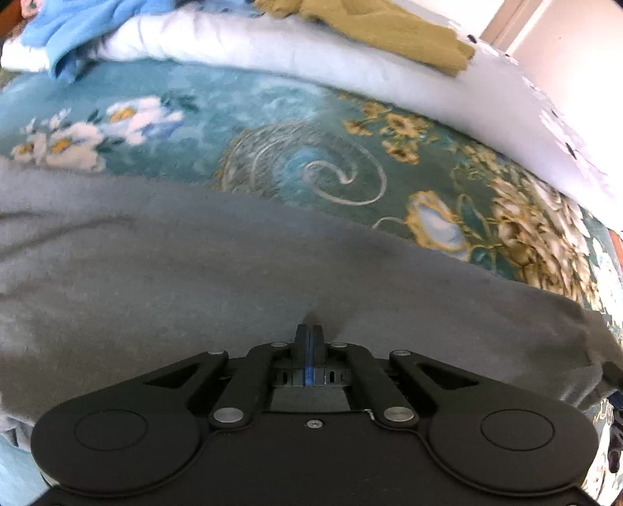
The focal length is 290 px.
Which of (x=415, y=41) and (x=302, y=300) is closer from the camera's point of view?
(x=302, y=300)

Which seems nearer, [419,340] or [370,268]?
[419,340]

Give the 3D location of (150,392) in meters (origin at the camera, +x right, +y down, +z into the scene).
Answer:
(-0.043, 0.034, 0.061)

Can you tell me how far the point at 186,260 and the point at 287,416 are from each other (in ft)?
0.467

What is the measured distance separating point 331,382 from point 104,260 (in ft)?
0.537

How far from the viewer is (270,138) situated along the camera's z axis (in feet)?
0.839

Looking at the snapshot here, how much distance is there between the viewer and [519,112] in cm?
40.5

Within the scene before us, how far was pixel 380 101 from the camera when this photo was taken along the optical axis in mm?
334

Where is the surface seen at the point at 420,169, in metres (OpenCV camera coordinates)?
(0.114, -0.099, 0.293)

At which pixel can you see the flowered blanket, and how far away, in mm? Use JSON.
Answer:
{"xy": [273, 129], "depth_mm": 262}

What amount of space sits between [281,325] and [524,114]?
23.39 inches

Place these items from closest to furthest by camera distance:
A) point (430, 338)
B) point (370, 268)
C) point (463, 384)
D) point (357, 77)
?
point (463, 384) < point (430, 338) < point (370, 268) < point (357, 77)

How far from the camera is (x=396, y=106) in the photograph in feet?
1.106

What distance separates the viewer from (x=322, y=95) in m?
0.310

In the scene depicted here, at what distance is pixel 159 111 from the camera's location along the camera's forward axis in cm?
24.0

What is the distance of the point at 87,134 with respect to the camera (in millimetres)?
208

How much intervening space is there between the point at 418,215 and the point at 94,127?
34.4 cm

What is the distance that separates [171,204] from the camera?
0.187 meters

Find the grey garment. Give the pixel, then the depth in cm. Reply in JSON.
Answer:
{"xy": [156, 273], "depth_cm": 16.5}
